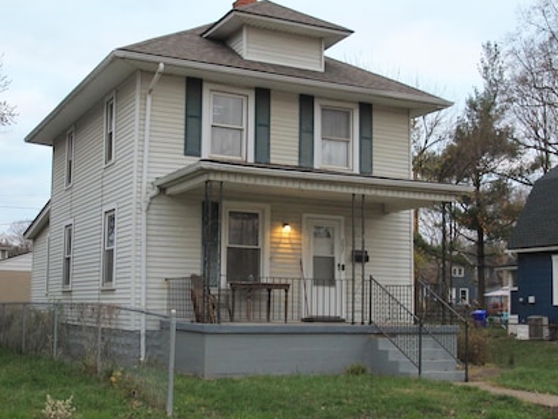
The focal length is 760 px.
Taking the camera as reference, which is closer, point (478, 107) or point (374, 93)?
point (374, 93)

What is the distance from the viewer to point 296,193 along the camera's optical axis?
1500 cm

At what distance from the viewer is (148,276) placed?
14416 millimetres

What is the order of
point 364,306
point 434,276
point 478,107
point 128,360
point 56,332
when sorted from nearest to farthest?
point 128,360 < point 56,332 < point 364,306 < point 478,107 < point 434,276

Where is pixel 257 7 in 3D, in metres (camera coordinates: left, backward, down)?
(0.48, -16.73, -4.40)

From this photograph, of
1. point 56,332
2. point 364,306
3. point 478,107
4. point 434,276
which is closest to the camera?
point 56,332

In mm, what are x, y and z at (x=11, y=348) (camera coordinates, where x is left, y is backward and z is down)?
(5777, -16103, 3005)

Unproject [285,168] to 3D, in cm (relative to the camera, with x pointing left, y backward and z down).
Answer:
(-12, -1413, -76)

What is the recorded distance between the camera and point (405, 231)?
17107 mm

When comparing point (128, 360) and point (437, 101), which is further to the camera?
point (437, 101)

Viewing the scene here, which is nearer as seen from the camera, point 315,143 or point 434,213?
point 315,143

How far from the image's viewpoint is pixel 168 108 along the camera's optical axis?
14.9 m

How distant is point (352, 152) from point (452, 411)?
8.00m

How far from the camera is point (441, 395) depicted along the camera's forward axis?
34.7 ft

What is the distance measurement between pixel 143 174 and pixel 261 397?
6195 millimetres

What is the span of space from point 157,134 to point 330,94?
13.1ft

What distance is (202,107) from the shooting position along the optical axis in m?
15.2

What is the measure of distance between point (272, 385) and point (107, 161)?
738 centimetres

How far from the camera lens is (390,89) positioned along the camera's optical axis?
16.9m

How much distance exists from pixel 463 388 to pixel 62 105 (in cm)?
1118

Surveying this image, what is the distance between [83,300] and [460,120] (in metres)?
24.7

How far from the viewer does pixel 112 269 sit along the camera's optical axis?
15.7m

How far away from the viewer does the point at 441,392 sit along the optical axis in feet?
35.6
